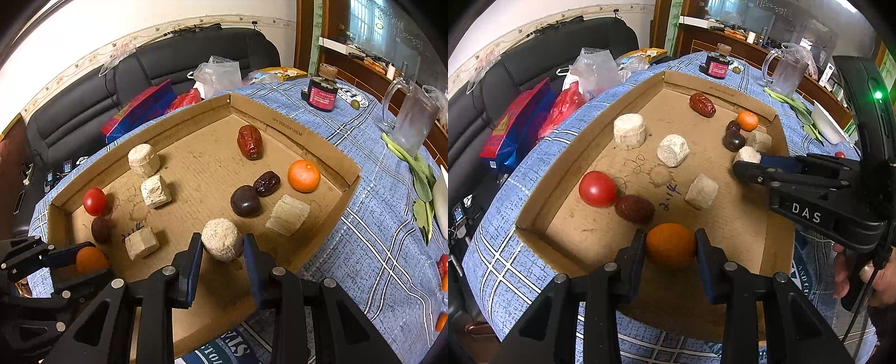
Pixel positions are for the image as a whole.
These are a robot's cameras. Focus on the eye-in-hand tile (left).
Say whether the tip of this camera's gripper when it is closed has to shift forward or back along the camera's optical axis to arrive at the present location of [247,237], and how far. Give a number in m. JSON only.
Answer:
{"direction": "back", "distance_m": 0.019}

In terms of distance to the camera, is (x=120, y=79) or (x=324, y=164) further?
(x=120, y=79)

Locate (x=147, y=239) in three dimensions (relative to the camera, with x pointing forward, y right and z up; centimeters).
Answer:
(11.8, -5.6, -3.5)

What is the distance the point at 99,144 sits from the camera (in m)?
0.775

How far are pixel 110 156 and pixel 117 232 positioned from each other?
0.301ft

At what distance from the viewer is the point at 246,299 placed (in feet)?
0.358

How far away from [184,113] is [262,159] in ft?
0.382

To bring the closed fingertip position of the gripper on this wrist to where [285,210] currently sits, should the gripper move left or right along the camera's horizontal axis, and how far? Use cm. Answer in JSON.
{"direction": "right", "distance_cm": 4.6}

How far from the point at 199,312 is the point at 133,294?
67 mm

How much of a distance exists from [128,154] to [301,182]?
0.601 feet

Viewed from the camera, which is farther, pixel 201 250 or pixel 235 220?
pixel 235 220

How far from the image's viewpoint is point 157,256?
13.3cm

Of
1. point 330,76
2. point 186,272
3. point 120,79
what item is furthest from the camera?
point 120,79

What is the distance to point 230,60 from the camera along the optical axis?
0.624 m

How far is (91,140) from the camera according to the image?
74.5 centimetres

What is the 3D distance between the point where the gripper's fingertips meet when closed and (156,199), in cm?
6.7

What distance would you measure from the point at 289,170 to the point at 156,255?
0.145 metres

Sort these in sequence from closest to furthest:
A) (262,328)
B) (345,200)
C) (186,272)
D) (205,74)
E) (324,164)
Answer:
(186,272), (262,328), (345,200), (324,164), (205,74)

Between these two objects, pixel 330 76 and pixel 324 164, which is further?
pixel 330 76

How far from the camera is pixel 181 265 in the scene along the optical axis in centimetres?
8.3

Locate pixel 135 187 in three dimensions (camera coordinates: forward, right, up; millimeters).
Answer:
(177, -98, 6)

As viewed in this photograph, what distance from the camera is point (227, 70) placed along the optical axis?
56.3cm

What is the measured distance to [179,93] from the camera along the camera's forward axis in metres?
0.820

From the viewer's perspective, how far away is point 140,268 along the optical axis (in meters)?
0.127

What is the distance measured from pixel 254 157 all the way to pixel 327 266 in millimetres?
131

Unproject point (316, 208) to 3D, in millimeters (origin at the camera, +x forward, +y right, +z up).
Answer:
(148, 92, -15)

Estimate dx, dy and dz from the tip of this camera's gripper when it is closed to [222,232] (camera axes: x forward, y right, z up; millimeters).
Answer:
(-19, -1, 11)
